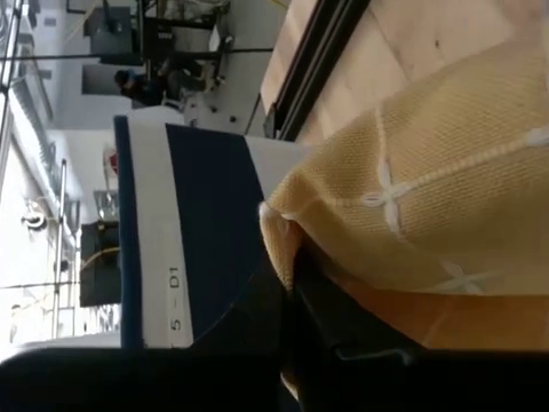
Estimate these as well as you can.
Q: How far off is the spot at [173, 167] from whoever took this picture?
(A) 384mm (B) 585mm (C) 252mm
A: (C) 252mm
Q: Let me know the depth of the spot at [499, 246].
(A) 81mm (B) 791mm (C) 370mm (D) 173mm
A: (A) 81mm
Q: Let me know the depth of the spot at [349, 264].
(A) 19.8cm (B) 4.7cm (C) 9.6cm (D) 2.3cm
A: (C) 9.6cm
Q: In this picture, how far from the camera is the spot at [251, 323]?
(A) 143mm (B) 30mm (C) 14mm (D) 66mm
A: (D) 66mm
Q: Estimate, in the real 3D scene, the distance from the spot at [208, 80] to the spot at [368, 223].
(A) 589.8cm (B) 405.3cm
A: (B) 405.3cm
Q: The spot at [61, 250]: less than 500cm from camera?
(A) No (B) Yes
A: (B) Yes
